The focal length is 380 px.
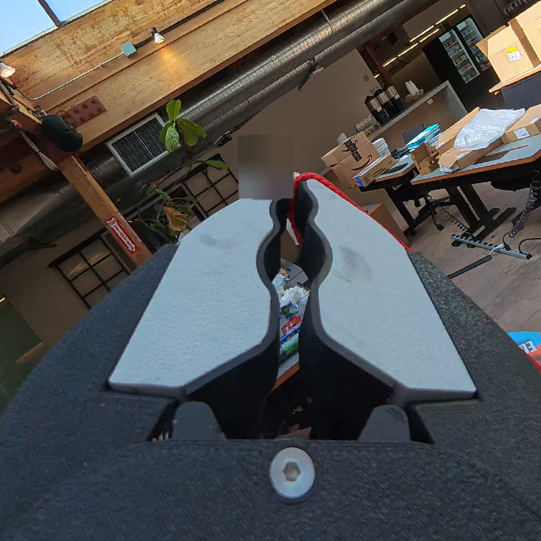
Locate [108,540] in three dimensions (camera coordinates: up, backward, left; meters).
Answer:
(-0.030, -0.051, 0.018)

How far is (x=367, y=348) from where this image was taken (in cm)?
7.3

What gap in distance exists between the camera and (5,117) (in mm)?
3107

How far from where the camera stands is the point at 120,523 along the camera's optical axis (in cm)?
5.2

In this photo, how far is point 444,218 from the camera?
3.959m

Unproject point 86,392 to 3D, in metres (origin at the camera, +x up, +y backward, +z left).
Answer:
(-0.019, -0.068, 0.030)

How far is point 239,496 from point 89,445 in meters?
0.025

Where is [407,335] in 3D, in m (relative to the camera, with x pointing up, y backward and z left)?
(-0.012, -0.075, -0.027)

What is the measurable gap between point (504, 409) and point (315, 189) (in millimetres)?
74

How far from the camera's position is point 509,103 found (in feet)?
8.600

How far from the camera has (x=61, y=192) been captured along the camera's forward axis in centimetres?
442.2

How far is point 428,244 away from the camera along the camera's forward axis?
3.729 meters

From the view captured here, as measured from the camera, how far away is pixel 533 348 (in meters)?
0.156

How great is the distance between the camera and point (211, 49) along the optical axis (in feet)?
13.489
